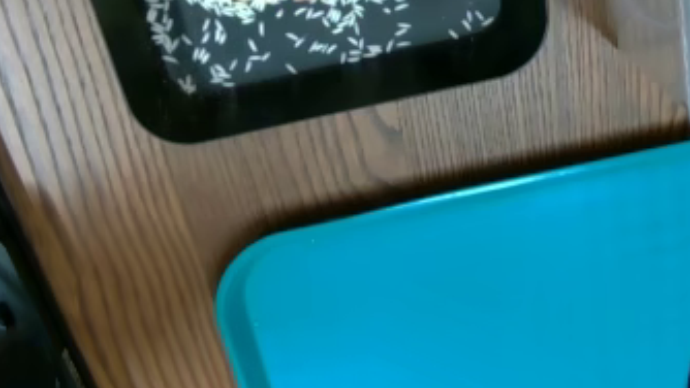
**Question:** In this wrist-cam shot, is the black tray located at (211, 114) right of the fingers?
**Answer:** No

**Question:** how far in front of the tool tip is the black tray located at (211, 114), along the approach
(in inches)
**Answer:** 8.8in

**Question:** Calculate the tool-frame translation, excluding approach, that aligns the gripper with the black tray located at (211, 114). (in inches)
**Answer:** 3.0in to the left / 2.6in down

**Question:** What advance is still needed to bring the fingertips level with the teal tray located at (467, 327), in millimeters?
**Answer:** 232mm

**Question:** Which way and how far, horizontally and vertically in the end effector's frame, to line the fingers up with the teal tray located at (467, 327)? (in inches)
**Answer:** 2.2in to the right / 8.2in down

